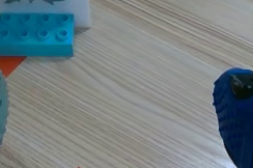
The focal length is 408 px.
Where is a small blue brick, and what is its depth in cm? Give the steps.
Pixel: (33, 36)
Opposite edges: (34, 12), (34, 56)
Apparent span = 56 - 12 = 44 px
True span ≈ 3.8 cm
Depth = focal length × true span / apparent span = 408 × 3.8 / 44 = 35.2 cm
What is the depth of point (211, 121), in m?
0.329
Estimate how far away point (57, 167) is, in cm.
29.9
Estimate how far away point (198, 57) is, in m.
0.366
